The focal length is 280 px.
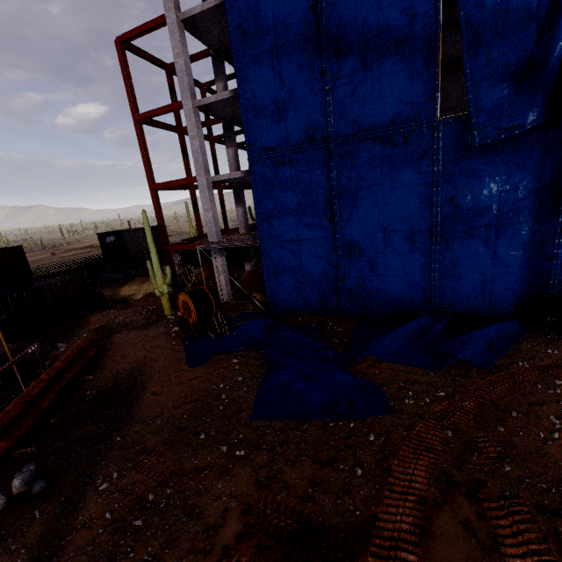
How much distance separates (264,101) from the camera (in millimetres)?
12391

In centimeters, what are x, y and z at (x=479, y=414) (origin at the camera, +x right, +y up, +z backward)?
(509, -343, -720)

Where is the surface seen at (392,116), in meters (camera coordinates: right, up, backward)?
(4.35, 6.39, -10.91)

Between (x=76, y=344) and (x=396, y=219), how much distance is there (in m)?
14.7

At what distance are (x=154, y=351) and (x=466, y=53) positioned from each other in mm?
16562

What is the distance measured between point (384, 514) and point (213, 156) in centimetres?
2574

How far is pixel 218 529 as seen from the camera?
539cm

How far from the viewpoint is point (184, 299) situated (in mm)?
14078

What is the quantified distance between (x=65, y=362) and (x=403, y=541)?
12.2 m

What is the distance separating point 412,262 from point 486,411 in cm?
648

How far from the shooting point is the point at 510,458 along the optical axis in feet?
19.6

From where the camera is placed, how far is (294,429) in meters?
7.47

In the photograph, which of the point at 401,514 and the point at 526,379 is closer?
the point at 401,514

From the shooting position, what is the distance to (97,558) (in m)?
5.23

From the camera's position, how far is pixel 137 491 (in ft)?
21.0

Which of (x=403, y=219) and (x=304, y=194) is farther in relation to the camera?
(x=304, y=194)

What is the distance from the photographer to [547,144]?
31.6 ft

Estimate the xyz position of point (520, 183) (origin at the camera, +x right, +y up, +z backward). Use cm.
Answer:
(866, 354, -1017)

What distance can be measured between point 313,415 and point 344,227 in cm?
816

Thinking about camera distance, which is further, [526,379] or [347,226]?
[347,226]

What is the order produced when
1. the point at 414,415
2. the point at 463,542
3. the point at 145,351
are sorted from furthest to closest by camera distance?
the point at 145,351 → the point at 414,415 → the point at 463,542

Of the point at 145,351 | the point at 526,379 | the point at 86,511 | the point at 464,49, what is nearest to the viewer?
the point at 86,511

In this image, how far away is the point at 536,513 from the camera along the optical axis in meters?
4.98
